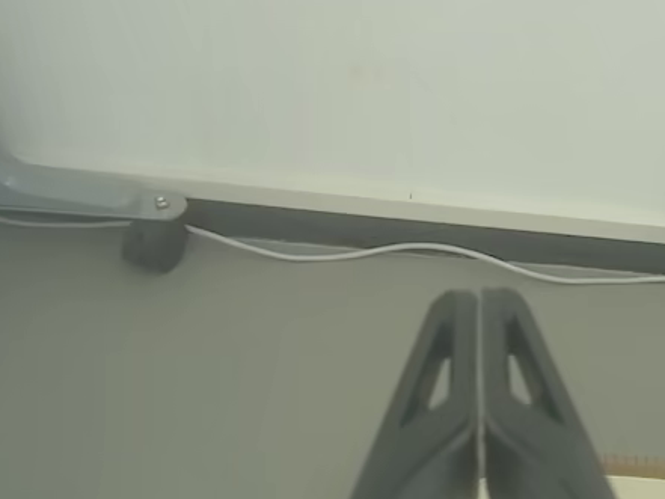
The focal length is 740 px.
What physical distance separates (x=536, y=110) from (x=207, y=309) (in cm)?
38.5

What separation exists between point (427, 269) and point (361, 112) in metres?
0.19

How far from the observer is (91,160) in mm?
844

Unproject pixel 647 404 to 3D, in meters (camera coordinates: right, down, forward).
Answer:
(0.299, 0.149, 0.653)

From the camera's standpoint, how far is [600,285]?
31.00 inches

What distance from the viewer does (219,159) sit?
0.82m

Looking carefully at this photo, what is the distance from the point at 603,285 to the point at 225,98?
449 millimetres

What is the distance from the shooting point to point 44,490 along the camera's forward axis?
0.63m

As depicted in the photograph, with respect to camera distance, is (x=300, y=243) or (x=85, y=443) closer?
(x=85, y=443)

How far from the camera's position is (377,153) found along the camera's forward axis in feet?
2.54

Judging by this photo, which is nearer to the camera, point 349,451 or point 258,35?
point 349,451

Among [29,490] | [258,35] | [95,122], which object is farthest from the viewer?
[95,122]

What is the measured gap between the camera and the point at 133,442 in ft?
2.16

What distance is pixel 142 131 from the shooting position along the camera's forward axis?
31.90 inches

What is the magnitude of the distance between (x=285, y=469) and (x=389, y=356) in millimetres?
153

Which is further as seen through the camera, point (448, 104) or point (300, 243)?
point (300, 243)

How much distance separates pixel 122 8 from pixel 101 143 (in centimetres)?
16.0

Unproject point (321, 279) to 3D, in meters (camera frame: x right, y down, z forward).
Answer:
(-0.007, 0.033, 0.807)

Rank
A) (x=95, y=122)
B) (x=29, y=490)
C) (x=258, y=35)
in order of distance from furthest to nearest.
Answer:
(x=95, y=122) > (x=258, y=35) > (x=29, y=490)

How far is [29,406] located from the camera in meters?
0.69

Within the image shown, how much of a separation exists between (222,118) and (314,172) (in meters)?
0.11

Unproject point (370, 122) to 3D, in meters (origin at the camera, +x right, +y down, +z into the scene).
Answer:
(0.041, -0.128, 0.753)

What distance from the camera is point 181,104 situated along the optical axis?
77.9cm
